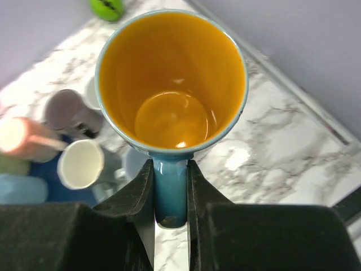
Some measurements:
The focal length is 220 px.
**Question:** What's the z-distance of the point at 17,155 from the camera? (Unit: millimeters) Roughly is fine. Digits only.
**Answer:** 448

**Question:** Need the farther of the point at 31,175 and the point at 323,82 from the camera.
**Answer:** point at 31,175

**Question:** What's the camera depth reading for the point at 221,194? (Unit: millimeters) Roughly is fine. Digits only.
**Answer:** 89

